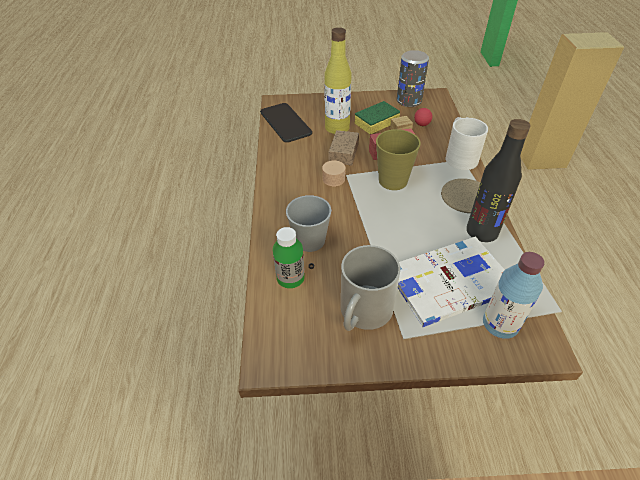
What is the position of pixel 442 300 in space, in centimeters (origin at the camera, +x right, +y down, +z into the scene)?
(19.8, 9.8, 72.9)

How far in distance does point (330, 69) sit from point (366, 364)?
0.64 metres

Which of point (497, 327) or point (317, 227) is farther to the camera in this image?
point (317, 227)

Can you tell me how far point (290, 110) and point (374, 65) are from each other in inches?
76.87

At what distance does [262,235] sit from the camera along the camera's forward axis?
857 millimetres

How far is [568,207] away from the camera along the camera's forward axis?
1.96 metres

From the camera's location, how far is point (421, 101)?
115.9 cm

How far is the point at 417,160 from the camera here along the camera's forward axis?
100.6 cm

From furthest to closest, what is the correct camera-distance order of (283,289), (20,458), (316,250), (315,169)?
(20,458) → (315,169) → (316,250) → (283,289)

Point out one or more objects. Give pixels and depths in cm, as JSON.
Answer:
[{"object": "can", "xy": [412, 78], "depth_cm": 109.7}]

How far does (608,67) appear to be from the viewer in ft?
5.82

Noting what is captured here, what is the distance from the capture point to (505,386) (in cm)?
140.9

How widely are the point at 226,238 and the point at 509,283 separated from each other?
4.595ft

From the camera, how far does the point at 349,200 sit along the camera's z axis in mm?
920

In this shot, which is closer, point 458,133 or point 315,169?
point 458,133

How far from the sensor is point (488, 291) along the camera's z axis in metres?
0.74

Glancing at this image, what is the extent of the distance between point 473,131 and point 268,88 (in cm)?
195.9

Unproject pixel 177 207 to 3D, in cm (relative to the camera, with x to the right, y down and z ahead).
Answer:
(-63.1, -14.4, 199.8)
